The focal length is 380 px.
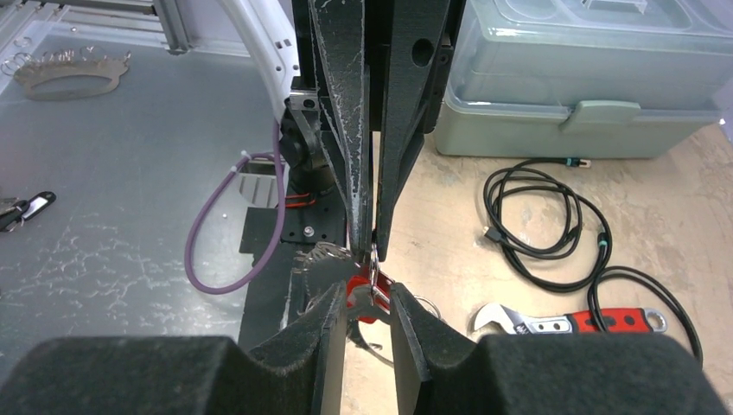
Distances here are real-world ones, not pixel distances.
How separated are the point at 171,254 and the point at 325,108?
1.177 feet

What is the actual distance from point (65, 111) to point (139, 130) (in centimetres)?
11.6

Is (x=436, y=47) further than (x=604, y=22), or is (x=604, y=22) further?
(x=604, y=22)

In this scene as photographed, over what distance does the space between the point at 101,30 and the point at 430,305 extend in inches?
27.87

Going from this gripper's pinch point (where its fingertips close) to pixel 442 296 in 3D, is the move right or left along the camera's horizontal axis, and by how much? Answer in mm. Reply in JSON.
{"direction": "right", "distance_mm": 87}

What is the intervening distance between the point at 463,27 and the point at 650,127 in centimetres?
32.3

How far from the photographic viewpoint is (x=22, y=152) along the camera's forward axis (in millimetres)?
493

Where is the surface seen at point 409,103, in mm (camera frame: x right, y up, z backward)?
(14, 41, -143)

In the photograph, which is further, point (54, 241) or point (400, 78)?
point (54, 241)

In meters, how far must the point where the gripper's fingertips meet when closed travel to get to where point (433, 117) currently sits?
0.094

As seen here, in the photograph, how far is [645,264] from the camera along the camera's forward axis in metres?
0.524

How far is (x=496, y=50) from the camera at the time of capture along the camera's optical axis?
0.431 m

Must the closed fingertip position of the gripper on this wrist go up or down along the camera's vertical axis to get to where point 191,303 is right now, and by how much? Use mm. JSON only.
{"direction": "down", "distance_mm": 75}

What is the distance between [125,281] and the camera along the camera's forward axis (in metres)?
0.421

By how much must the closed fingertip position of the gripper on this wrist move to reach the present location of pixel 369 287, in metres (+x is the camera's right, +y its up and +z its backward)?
(0.000, -0.005, -0.010)

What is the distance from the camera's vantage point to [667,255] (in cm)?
53.7

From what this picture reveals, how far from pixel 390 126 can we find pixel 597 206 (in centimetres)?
54.4

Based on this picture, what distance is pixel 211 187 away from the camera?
19.68 inches

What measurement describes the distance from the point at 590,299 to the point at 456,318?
175 mm

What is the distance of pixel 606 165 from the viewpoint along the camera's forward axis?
619 mm

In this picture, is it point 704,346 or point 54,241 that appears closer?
point 54,241

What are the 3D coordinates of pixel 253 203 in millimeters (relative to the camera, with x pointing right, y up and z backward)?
(-158, 12, -495)

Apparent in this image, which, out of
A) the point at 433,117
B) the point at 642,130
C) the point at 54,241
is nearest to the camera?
the point at 433,117

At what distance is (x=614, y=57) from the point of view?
0.450m

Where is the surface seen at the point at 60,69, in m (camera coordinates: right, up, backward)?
(-0.482, 0.219, -0.571)

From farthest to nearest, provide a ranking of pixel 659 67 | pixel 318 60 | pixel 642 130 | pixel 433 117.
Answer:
pixel 642 130, pixel 659 67, pixel 433 117, pixel 318 60

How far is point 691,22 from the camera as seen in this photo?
47.2 cm
